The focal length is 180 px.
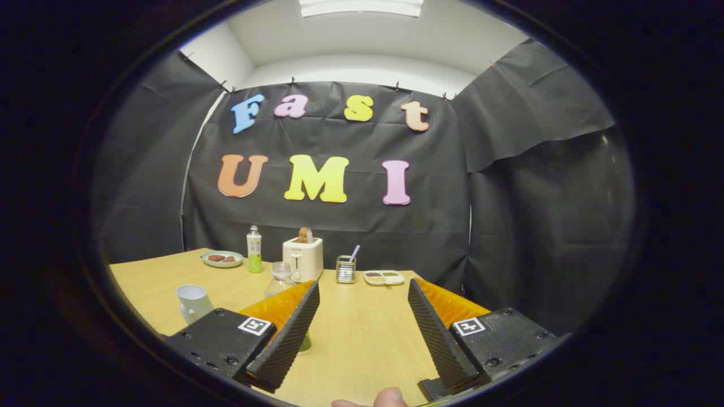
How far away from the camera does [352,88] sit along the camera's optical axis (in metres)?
0.932

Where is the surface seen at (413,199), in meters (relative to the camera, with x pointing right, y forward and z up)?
(0.226, 0.876, 0.044)

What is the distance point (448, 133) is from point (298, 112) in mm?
885

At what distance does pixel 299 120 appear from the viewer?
873 mm

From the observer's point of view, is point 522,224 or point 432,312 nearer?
point 432,312

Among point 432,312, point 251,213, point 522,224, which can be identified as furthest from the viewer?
point 251,213

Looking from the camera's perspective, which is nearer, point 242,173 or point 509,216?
point 509,216

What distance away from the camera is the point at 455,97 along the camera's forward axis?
0.857 metres

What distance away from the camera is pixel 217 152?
782 mm

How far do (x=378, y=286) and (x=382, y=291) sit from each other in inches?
1.50

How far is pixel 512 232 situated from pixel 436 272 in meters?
0.437

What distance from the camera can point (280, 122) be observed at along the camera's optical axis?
0.860 m

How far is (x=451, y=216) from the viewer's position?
2.769 feet

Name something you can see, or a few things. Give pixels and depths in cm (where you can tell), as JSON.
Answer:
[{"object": "clear bottle", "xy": [281, 278]}, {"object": "wooden table", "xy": [362, 333], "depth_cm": 27.8}, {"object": "pale cup", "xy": [193, 301]}]

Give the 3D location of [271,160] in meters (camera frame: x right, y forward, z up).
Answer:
(-0.499, 0.831, 0.278)

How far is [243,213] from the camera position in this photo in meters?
0.768

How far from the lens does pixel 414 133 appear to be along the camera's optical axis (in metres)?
0.914

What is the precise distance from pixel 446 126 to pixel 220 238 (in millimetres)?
1459
